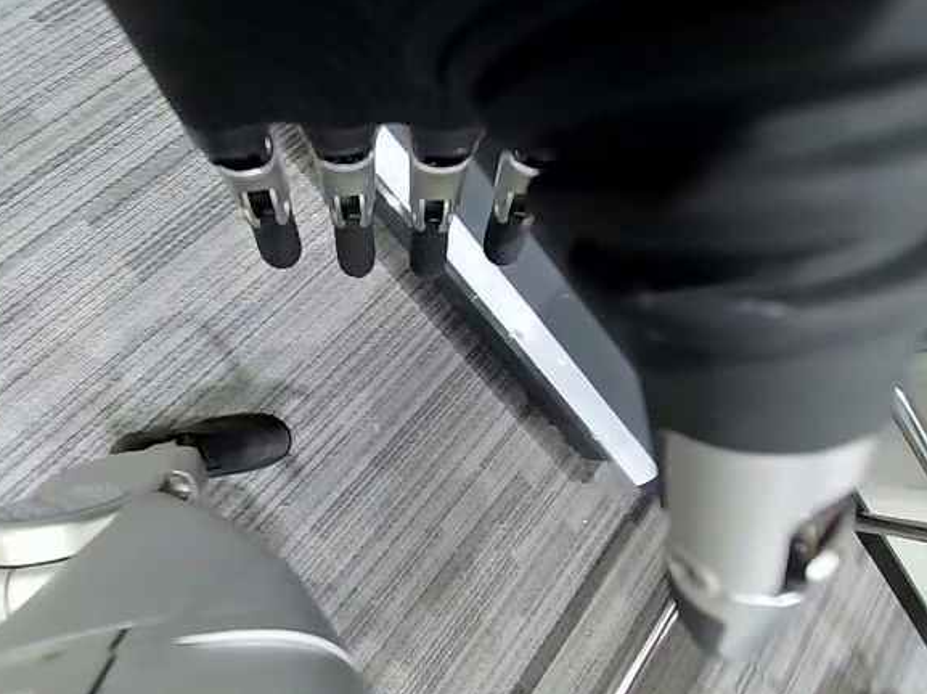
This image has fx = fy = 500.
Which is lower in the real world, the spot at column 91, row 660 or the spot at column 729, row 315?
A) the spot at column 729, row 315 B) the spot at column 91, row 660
B
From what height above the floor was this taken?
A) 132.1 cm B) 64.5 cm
B
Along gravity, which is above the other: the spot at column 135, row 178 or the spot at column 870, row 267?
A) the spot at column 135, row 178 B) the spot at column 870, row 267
B
